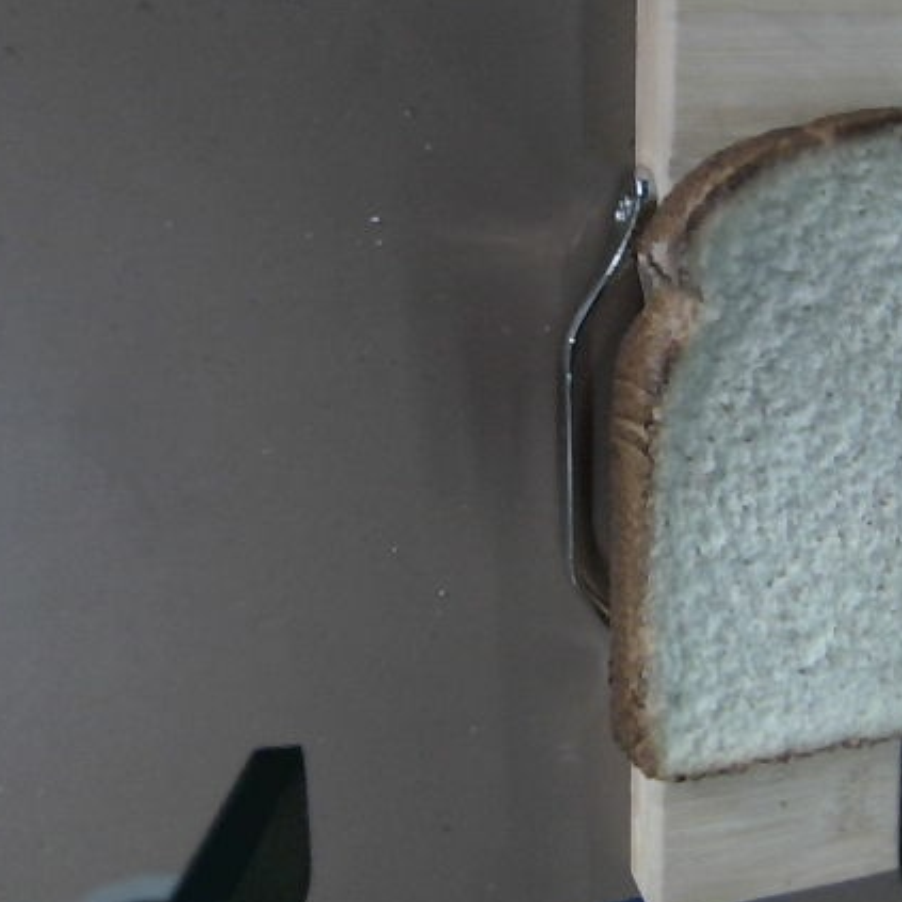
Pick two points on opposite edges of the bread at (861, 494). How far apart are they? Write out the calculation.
Real size: about 13.3 cm
Edge pixels: (861, 114), (861, 741)
Size in pixels = 741 - 114 = 627 px
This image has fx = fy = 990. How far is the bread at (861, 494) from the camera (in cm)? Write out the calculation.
Depth = focal length * real size / size in pixels = 990 * 13.3 / 627 = 21.0 cm
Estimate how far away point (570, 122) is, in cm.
19.6
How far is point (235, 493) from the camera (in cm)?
20.1
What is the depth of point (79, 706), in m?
0.206
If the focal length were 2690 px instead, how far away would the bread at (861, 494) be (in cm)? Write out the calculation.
Depth = focal length * real size / size in pixels = 2690 * 13.3 / 627 = 57.1 cm
